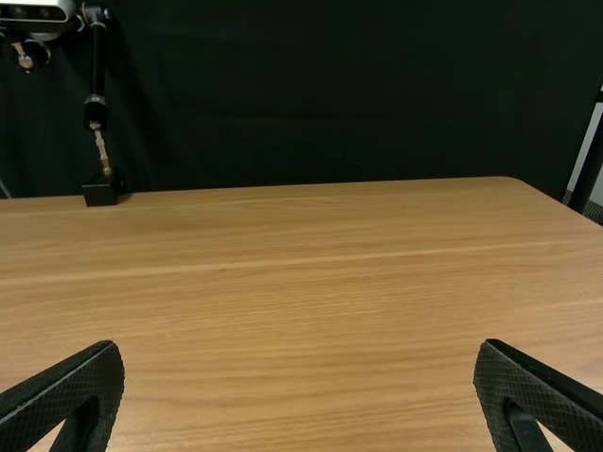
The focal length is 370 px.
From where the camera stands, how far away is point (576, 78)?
0.697 meters

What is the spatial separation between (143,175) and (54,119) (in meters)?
0.172

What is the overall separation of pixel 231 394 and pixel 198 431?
34mm

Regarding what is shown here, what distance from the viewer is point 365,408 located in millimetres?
263

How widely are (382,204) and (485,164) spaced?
336mm

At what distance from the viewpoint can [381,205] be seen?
562 millimetres

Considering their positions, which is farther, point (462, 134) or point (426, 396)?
point (462, 134)

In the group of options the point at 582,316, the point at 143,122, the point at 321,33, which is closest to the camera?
the point at 582,316

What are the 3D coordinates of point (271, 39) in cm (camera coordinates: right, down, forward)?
(-5.2, -31.9, 62.4)

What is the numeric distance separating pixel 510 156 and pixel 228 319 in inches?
27.14

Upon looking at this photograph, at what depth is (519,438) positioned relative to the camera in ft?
0.258

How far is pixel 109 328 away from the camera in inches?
13.00

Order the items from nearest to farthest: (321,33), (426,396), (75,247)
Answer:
1. (426,396)
2. (75,247)
3. (321,33)

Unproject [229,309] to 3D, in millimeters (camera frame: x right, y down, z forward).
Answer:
(-70, 81, 355)

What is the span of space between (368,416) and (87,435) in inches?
8.61

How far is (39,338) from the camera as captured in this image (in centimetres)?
31.9

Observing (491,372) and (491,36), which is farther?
(491,36)

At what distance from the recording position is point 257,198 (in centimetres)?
58.4

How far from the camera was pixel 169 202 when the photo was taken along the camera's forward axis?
1.861ft

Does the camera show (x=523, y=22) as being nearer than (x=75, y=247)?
No

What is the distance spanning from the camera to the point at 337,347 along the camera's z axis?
314 mm

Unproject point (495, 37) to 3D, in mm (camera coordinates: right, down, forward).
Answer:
(344, -336, 652)

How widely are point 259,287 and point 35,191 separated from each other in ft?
1.854
